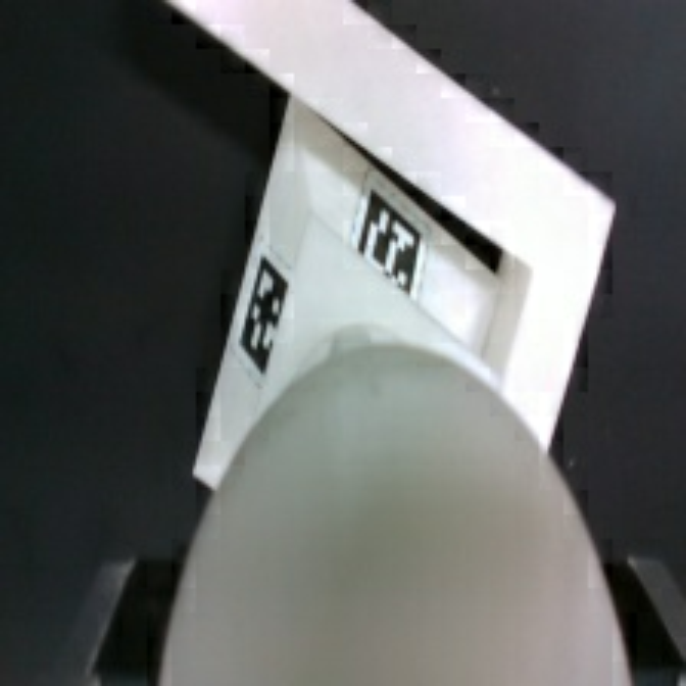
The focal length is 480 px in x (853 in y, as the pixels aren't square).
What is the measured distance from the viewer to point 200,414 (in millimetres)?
193

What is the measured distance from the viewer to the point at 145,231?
0.18 meters

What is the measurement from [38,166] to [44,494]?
7.4cm

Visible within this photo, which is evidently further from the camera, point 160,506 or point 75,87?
point 160,506

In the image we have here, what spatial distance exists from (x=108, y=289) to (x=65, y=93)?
0.138 feet

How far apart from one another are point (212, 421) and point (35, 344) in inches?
2.82

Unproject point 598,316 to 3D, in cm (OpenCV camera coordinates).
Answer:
(9.8, -0.5, 19.1)

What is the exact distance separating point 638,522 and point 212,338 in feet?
0.59

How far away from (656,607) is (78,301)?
0.623ft

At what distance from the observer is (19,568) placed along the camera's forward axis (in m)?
0.20

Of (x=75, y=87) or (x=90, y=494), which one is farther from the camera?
(x=90, y=494)

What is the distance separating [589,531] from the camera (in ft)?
0.67

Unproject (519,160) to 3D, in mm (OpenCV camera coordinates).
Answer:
(54, -31, 152)

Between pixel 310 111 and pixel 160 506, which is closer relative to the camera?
pixel 310 111

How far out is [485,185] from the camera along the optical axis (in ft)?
0.50

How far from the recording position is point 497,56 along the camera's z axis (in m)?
0.18

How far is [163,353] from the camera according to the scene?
18.9 cm

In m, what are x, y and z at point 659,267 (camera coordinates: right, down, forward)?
(0.121, -0.015, 0.188)

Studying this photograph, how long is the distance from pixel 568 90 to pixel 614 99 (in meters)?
0.02

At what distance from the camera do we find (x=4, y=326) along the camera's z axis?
186mm

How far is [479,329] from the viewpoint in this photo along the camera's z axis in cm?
17.3
